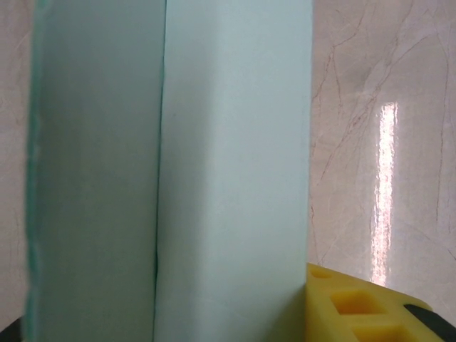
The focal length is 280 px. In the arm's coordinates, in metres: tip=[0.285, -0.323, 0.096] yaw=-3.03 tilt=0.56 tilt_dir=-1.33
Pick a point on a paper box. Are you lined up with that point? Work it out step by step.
Paper box: at (214, 142)
Where the gripper would land: (226, 277)
Gap right in the picture ~ 0.000 m
Gap up in the picture ~ 0.038 m
Picture right, in the arm's axes = (cos(yaw), sin(yaw)) = (cos(-3.03), sin(-3.03)) = (-0.994, -0.111)
Picture up, in the arm's axes = (-sin(yaw), cos(yaw)) = (0.111, -0.994)
Move = gap right * picture right + gap up * picture up = 0.000 * (-0.994, -0.111) + 0.038 * (0.111, -0.994) = (0.004, -0.038) m
Target = tip + move = (0.285, -0.323) + (0.004, -0.038) = (0.289, -0.361) m
Length of the move = sqrt(0.004**2 + (-0.038)**2) = 0.038 m
Lined up (within 0.02 m)? 0.038 >= 0.02, so no
